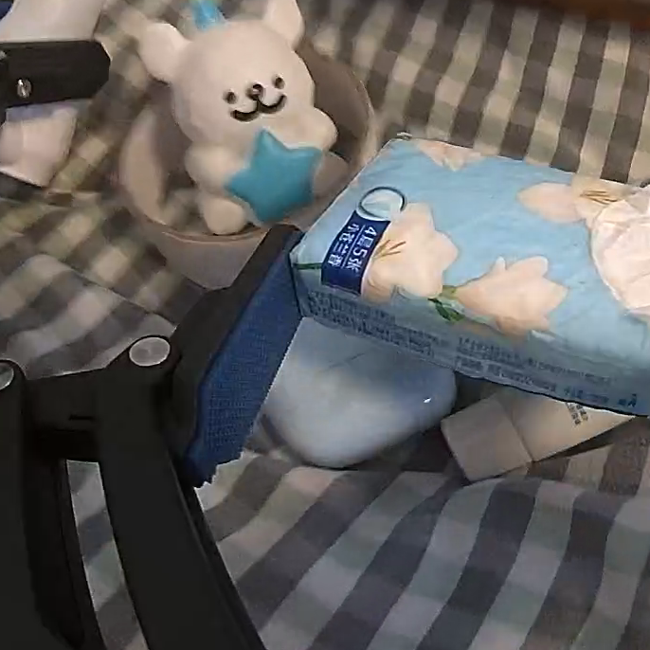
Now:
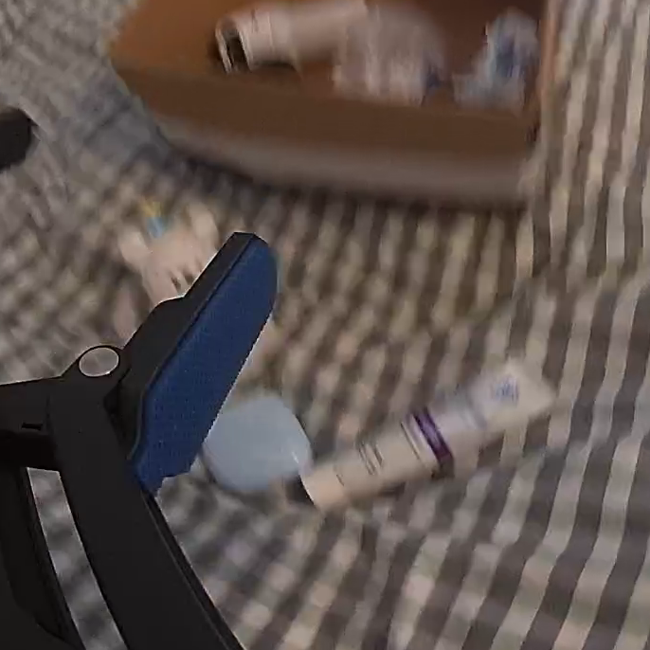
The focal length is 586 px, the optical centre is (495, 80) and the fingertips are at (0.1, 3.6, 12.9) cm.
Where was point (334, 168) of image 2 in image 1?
out of view
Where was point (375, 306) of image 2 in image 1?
[545, 153]
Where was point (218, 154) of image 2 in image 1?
out of view
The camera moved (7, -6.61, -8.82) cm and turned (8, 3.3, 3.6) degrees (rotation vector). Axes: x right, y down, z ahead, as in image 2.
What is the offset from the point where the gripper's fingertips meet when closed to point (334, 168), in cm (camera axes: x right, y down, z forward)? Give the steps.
In image 1: out of view, so can't triangulate
Depth by eye: about 28.9 cm
Right of the camera: about -8.2 cm
Down from the camera: about 4.5 cm
From the fingertips = (right, down, depth) - fingertips = (-8.2, 4.5, 28.9) - (0.1, 3.6, 12.9) = (-8.3, 0.9, 16.0) cm
If I closed now, would that point be between the fingertips? no
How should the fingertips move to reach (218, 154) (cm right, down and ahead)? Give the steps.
In image 1: out of view, so can't triangulate
Depth by eye: about 29.9 cm
Right of the camera: about -15.4 cm
Down from the camera: about 4.2 cm
From the fingertips = (right, down, depth) - fingertips = (-15.4, 4.2, 29.9) - (0.1, 3.6, 12.9) = (-15.5, 0.6, 17.0) cm
If I closed now, would that point be between the fingertips? no
